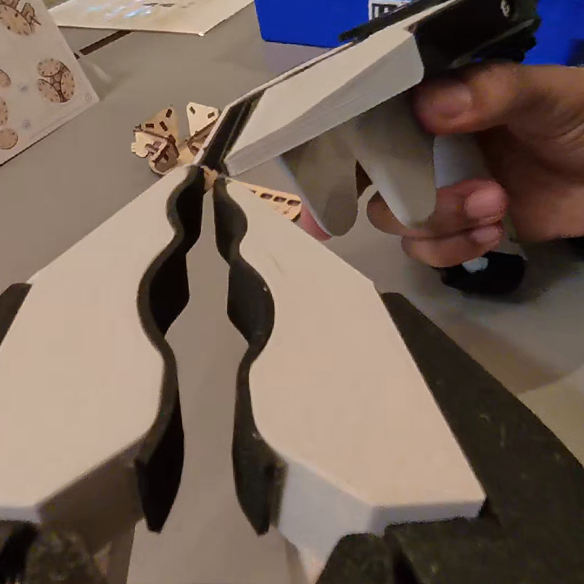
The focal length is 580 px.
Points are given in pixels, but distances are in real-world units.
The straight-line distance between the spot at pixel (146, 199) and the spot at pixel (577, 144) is 7.1 in.
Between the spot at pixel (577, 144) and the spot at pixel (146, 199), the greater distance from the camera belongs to the spot at pixel (577, 144).
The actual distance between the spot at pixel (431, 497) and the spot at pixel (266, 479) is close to 0.7 in.
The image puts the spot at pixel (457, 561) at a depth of 2.6 in.
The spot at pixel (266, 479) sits 2.9 in from the camera.
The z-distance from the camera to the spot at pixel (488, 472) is 2.9 in.
